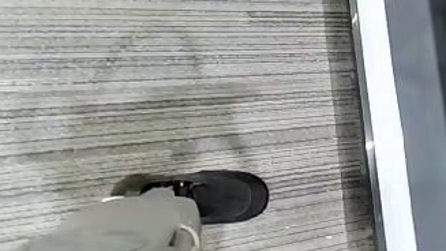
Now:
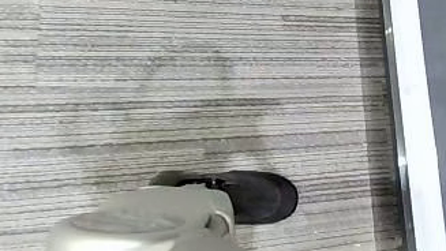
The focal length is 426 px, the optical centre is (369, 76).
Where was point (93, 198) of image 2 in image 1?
[55, 205]
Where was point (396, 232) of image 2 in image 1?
[366, 222]
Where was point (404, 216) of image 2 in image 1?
[374, 208]
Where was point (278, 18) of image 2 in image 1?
[244, 14]
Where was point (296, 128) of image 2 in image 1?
[265, 126]
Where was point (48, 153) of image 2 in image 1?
[4, 161]
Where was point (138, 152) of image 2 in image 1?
[100, 156]
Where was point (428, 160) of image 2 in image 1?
[396, 153]
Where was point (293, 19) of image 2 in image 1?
[260, 15]
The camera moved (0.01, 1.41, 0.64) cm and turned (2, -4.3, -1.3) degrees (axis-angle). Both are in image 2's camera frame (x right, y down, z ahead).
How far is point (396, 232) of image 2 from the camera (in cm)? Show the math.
In image 1: (366, 222)
Lens distortion: small
Corrected for the turn = (366, 222) rotated by (-2, 4.3, 1.3) degrees = (395, 239)
Shift in y = 239 - 232 = 7 px, too small to triangulate
Depth ≈ 57.2 cm
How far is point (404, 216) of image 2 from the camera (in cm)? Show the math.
In image 1: (374, 208)
Lens distortion: small
Corrected for the turn = (374, 208) rotated by (-2, 4.3, 1.3) degrees = (403, 225)
Shift in y = 225 - 216 = 9 px, too small to triangulate
Depth ≈ 56.8 cm
